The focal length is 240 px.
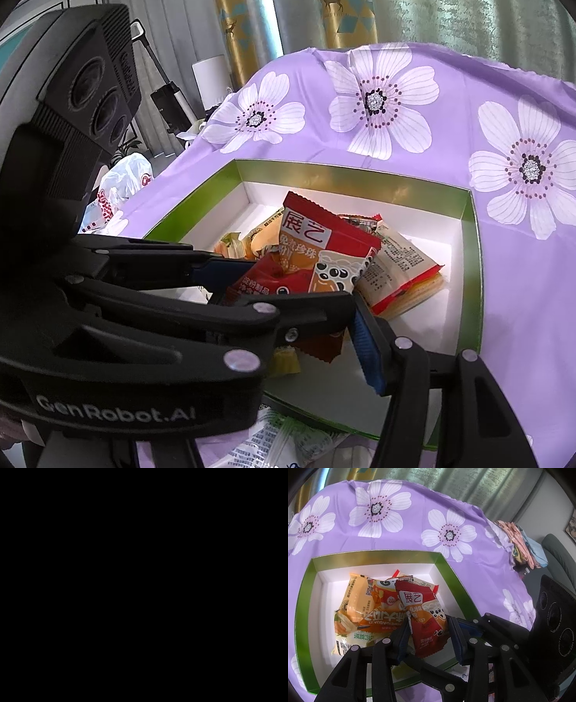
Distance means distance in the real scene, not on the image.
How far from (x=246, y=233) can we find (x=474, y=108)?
0.391 meters

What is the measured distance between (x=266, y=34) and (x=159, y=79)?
1070 millimetres

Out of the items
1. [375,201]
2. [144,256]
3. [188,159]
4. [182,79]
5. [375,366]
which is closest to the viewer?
[375,366]

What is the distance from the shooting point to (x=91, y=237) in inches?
3.72

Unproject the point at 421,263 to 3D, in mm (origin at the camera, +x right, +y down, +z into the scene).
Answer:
(106, 23, 168)

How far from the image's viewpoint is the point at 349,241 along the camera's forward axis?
0.122 metres

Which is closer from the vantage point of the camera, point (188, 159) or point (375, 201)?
point (375, 201)

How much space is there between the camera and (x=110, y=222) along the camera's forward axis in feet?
1.192

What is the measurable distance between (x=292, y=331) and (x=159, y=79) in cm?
191.7

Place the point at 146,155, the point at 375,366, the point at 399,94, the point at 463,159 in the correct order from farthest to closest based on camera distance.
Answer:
the point at 146,155, the point at 399,94, the point at 463,159, the point at 375,366

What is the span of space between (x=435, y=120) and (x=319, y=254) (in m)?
0.346

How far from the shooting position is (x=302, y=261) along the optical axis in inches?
4.55

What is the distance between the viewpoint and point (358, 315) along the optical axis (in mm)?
87

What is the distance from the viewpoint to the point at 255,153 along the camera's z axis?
406 millimetres

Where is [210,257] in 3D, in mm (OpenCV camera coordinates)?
(-40, 12, 118)

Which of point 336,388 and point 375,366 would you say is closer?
point 375,366

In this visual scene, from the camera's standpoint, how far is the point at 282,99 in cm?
47.4

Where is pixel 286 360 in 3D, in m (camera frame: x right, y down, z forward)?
(-0.001, 0.077, 0.132)

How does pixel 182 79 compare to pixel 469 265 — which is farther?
pixel 182 79

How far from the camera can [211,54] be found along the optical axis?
943 mm

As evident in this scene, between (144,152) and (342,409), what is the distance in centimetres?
251.9

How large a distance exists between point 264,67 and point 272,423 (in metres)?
0.667

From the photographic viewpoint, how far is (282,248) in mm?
118
